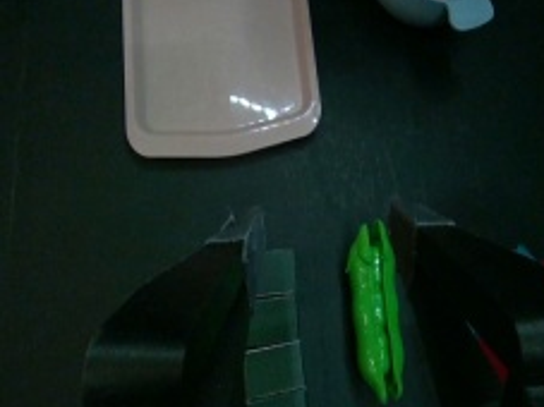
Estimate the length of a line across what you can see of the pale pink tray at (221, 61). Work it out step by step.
Actual span ≈ 13.4 cm
Edge pixels: (126, 15), (308, 10)
Span in the image = √((308 - 126)² + (15 - 10)²) = 182 px
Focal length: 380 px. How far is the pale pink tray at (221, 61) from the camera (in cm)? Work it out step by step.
Depth = focal length × actual span / span in the image = 380 × 13.4 / 182 = 28.0 cm
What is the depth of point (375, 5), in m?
0.319
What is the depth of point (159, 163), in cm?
25.3
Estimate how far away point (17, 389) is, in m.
0.208
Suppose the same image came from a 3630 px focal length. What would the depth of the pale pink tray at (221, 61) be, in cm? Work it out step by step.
Depth = focal length × actual span / span in the image = 3630 × 13.4 / 182 = 267.3 cm
